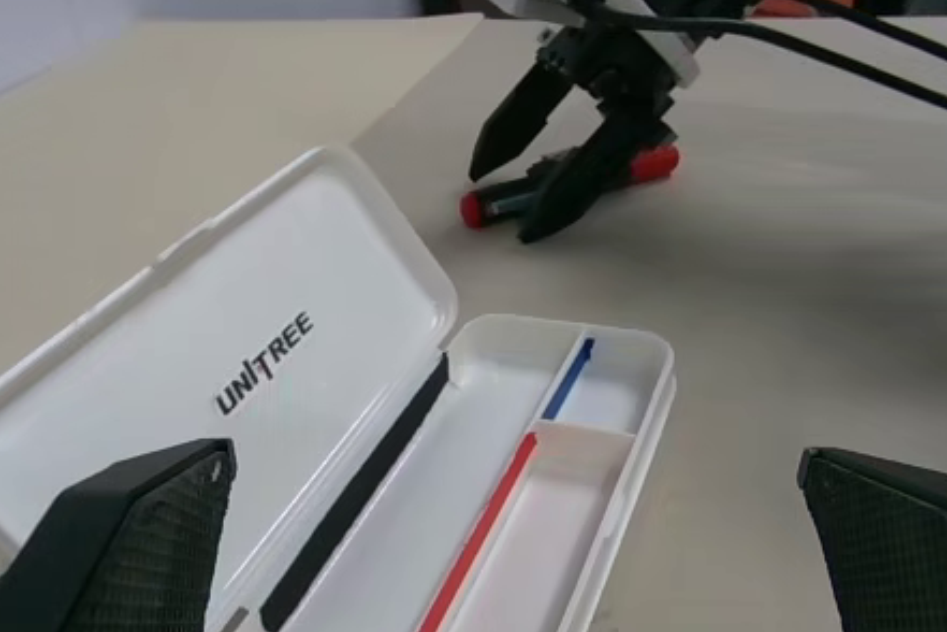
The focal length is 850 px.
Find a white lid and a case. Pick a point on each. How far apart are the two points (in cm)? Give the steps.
White lid: at (314, 271), depth ~ 25.9 cm
Case: at (432, 493), depth ~ 26.7 cm
Difference in the image plane ~ 7.7 cm
Depth difference = 26.7 - 25.9 = 0.8 cm
Straight-line distance = sqrt(difference in the image plane**2 + depth difference**2) = sqrt(7.7**2 + 0.8**2) = 7.7 cm
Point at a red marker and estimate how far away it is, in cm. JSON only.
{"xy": [494, 203], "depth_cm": 41.6}
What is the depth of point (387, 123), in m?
0.56
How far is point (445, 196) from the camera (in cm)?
45.9
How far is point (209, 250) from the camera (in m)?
0.23
